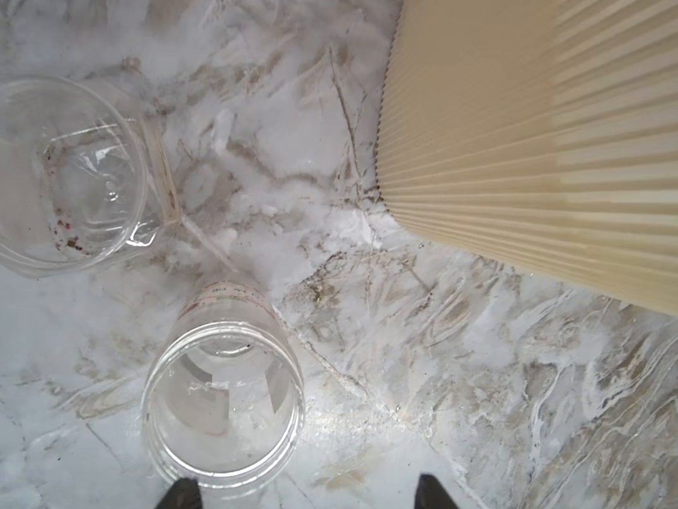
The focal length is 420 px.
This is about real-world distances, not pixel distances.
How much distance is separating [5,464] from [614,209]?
381mm

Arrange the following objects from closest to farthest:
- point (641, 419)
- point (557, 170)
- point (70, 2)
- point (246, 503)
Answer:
point (557, 170) < point (70, 2) < point (246, 503) < point (641, 419)

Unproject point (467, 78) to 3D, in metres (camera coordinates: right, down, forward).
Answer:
(0.055, -0.072, 0.191)

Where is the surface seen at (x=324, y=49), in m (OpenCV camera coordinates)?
(-0.012, -0.140, 0.313)

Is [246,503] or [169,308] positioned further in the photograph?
[246,503]

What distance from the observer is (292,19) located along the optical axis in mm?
306

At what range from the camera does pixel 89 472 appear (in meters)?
0.297

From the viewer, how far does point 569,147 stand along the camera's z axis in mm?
134

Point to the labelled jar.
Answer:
(224, 409)

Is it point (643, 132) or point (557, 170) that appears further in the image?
point (557, 170)

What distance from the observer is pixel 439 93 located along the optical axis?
22.0 centimetres

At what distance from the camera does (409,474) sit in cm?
36.1

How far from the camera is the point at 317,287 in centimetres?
32.8

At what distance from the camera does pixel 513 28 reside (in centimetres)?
15.6

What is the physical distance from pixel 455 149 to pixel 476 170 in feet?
0.068

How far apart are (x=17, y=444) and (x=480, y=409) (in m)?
0.358

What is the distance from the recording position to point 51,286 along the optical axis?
0.281 m

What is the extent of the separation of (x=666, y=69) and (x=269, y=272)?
25.6 cm
